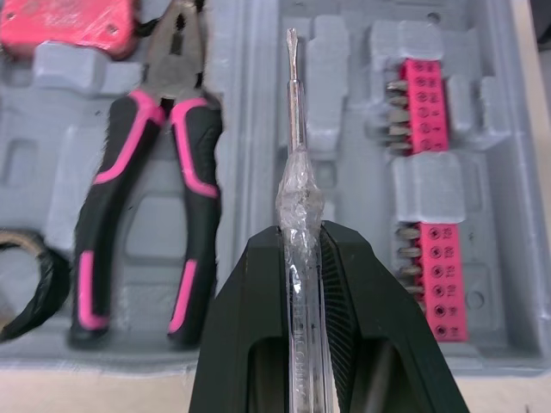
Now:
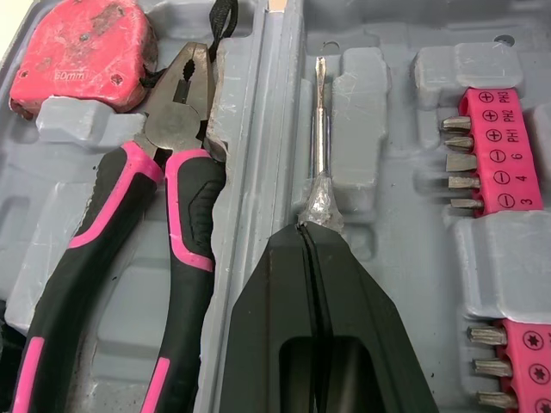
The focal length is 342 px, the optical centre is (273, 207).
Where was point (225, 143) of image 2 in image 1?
[221, 94]
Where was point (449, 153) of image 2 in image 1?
[391, 108]
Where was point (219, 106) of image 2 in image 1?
[212, 60]
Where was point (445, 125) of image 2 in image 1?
[389, 86]
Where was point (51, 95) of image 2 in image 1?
[45, 41]
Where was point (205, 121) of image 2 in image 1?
[200, 73]
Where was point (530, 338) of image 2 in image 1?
[433, 232]
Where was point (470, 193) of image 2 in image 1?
[403, 138]
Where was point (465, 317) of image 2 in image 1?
[396, 223]
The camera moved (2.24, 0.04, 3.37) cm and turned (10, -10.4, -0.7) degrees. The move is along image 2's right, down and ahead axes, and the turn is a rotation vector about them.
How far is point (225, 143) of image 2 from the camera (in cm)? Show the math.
In image 1: (221, 94)
Lens distortion: small
Corrected for the turn = (221, 94) rotated by (-10, 10.4, 0.7) degrees = (285, 158)
Disparity in x = 285 − 225 = 60 px
Pixels from centre = 285 − 273 = 12 px
Depth = (focal length × move right − pixels from centre × move ahead) / disparity = (342 × 2.24 − 12 × 3.37) / 60 = (766.08 − 40.44) / 60 = 725.64 / 60 = 12.1 cm
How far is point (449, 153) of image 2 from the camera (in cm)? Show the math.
In image 1: (391, 108)
Lens distortion: small
Corrected for the turn = (391, 108) rotated by (-10, 10.4, 0.7) degrees = (461, 167)
Disparity in y = 167 − 153 = 14 px
Pixels from centre = 167 − 207 = -40 px
Depth = (focal length × move down − pixels from centre × move ahead) / disparity = (342 × 0.04 − (-40) × 3.37) / 14 = (13.68 − (-134.8)) / 14 = 148.48 / 14 = 10.6 cm
